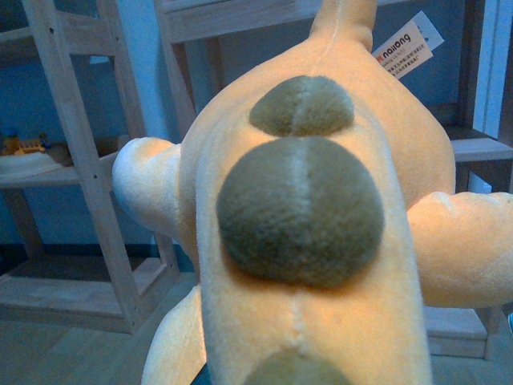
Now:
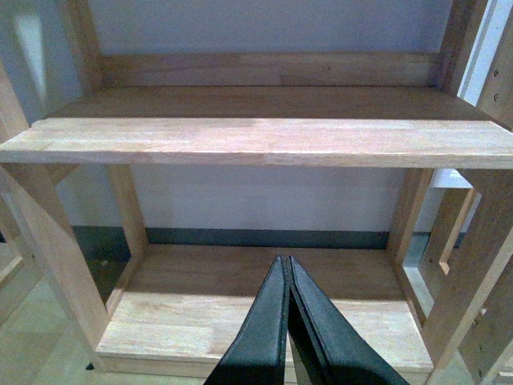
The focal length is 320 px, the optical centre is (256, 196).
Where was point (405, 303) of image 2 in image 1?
out of view
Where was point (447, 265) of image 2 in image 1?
out of view
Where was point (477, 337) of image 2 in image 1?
out of view
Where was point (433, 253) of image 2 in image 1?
out of view
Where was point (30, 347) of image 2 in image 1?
out of view
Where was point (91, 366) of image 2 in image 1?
out of view
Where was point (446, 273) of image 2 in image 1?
out of view
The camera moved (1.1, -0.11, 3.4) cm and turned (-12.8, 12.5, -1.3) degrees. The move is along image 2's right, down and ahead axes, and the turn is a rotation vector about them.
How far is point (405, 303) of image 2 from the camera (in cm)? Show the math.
In image 1: out of view, so can't triangulate
Depth ≈ 69.1 cm
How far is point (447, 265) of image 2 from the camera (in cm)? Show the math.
In image 1: out of view, so can't triangulate
Depth ≈ 75.9 cm
